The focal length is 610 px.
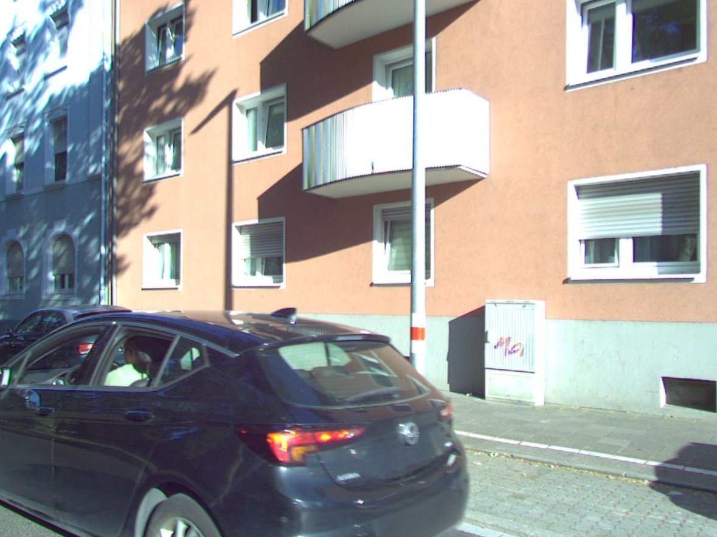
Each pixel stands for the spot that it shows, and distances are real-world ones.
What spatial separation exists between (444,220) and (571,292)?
7.38 ft

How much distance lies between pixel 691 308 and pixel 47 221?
57.3 feet

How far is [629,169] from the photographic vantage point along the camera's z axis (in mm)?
8366

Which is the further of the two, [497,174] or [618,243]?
[497,174]

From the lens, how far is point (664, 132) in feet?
26.7

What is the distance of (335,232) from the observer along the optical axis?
11.3m

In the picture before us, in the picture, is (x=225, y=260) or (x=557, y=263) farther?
(x=225, y=260)

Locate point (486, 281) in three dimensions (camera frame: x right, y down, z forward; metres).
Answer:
(1.93, 0.20, 9.51)

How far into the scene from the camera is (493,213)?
9440mm

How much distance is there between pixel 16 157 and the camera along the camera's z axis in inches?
801

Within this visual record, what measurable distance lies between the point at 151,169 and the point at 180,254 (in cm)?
273

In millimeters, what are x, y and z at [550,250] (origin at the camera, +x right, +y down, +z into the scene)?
(2684, -245, 8931)

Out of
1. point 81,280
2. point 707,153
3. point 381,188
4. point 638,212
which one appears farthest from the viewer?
point 81,280

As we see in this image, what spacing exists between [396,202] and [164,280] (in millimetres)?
7046

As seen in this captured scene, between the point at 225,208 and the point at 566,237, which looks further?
the point at 225,208

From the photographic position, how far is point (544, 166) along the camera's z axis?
29.6 feet

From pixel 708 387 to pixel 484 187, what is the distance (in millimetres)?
3903

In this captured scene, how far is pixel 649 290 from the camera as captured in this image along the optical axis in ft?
26.8

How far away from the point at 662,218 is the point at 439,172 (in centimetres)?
300

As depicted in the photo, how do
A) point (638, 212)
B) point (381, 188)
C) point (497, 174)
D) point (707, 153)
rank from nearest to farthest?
point (707, 153) → point (638, 212) → point (497, 174) → point (381, 188)

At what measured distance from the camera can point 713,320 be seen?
7726 mm

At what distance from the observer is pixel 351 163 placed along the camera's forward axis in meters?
9.57

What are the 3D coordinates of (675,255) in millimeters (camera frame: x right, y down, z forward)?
(4108, -161, 8397)
